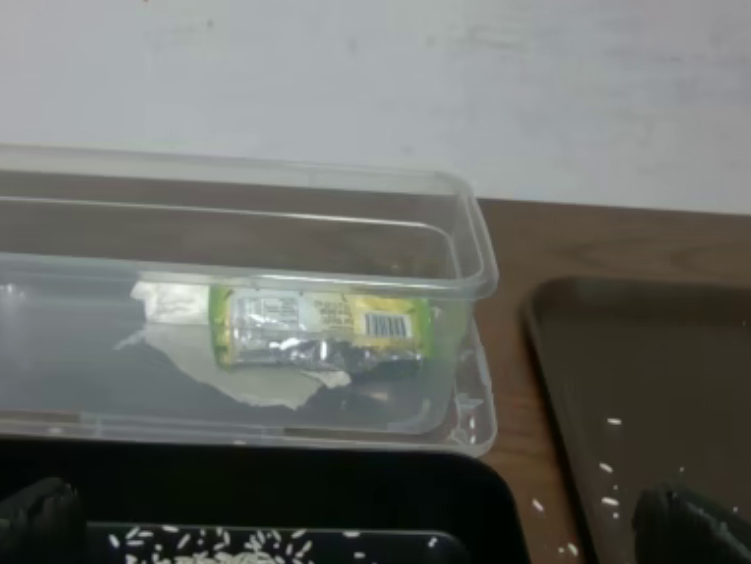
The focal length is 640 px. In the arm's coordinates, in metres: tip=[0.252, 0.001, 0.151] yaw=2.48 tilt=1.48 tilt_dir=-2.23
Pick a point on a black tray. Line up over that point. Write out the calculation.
Black tray: at (409, 498)
Spot straight below the gripper: below the picture
Offset right in the picture ≈ 0.030 m
Offset up in the picture ≈ 0.126 m
Picture right, in the arm's axes = (cos(yaw), sin(yaw)) = (cos(2.48), sin(2.48)) = (-0.789, 0.614)
Picture up, in the arm's axes = (-sin(yaw), cos(yaw)) = (-0.614, -0.789)
Move = offset right × picture right + offset up × picture up = 0.030 × (-0.789, 0.614) + 0.126 × (-0.614, -0.789) = (-0.101, -0.081) m
Goal = tip + move = (0.252, 0.001) + (-0.101, -0.081) = (0.151, -0.080) m
Distance to move = √((-0.101)² + (-0.081)²) = 0.129 m
Lined up before the move (within 0.02 m)? 0.129 ≥ 0.02, so no
